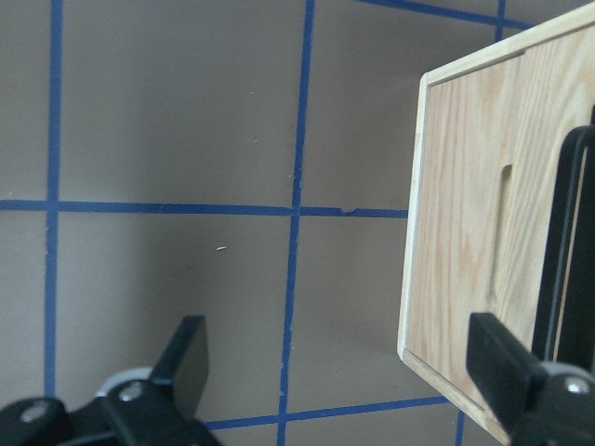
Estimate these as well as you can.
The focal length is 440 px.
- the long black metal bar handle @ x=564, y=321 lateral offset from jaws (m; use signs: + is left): -0.146
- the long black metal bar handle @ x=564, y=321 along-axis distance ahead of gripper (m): 0.104
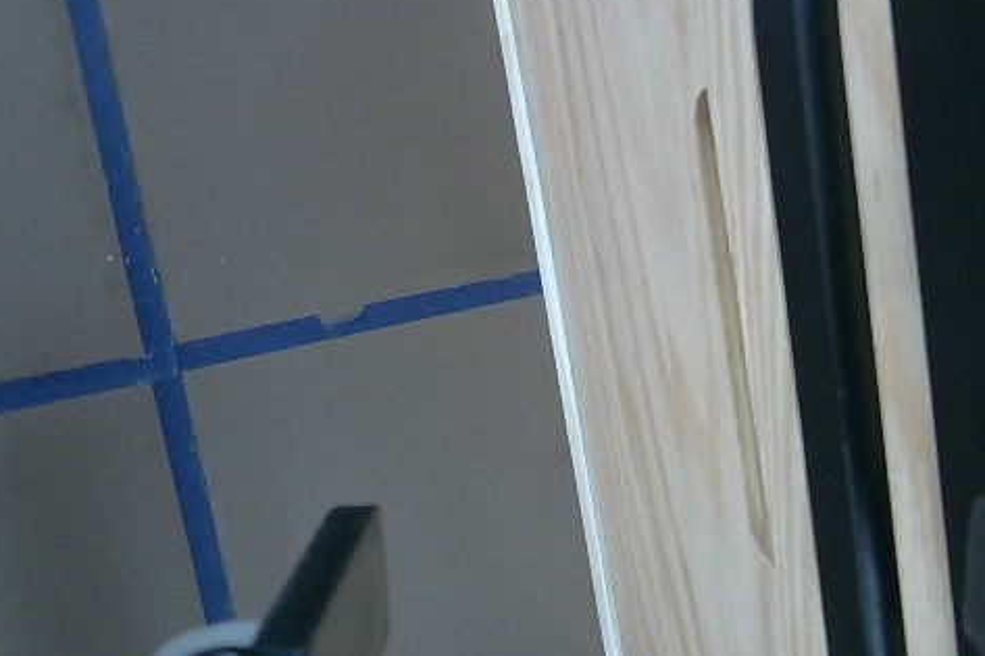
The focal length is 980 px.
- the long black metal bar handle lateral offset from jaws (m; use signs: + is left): -0.014
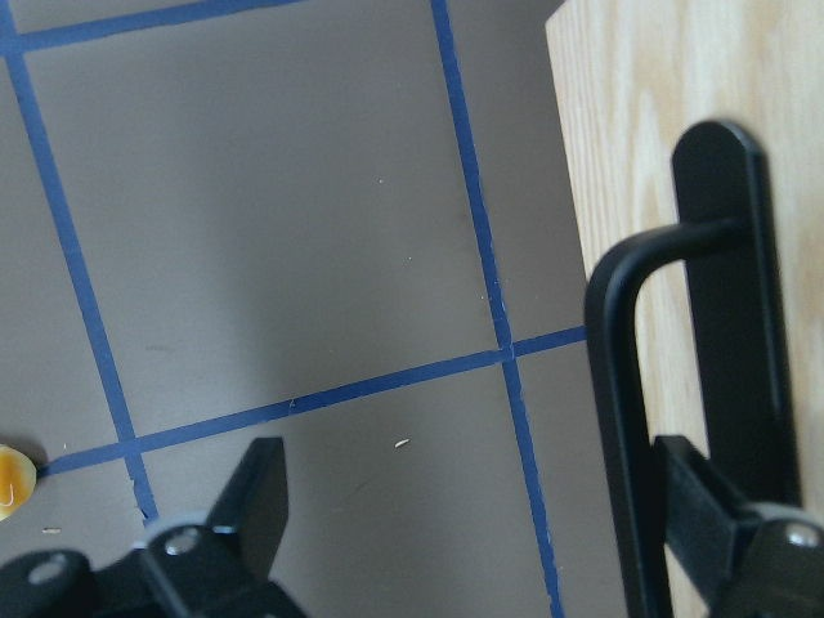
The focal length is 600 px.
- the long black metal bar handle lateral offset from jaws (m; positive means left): -0.034
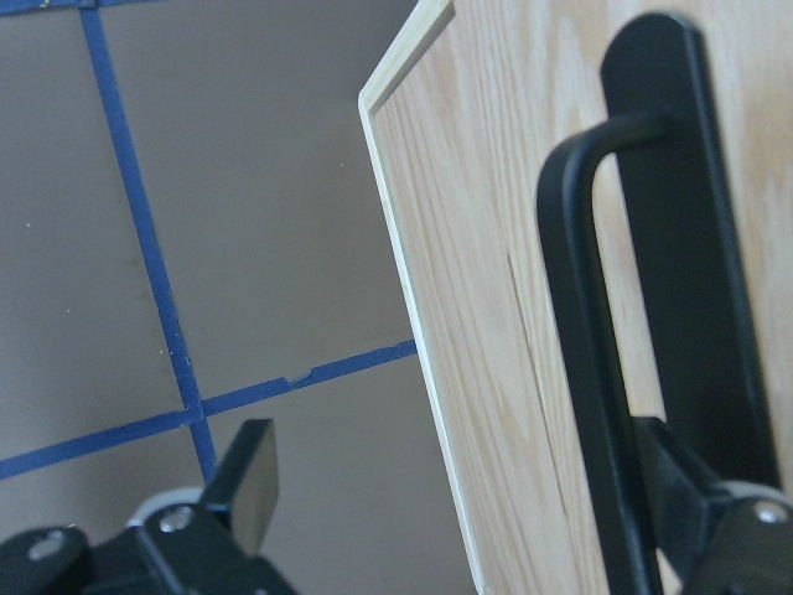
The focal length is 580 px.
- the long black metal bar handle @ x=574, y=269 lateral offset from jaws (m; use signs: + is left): -0.026
